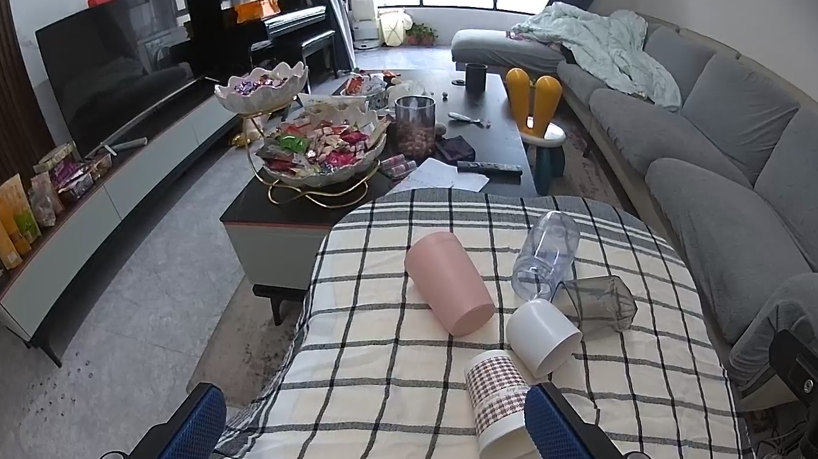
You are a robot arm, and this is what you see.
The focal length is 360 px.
If the TV stand at (103, 202) were knocked straight sideways toward the closer of the photo's left and right edges, which edge would it head for, right or left? Answer in JSON.
Answer: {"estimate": "left"}
If the robot must leave behind whichever item appears nearer the bottom of the photo, which of the pink cup at (448, 282) or the checked paper cup at (497, 405) does it take? Answer in JSON.
Answer: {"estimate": "the pink cup"}
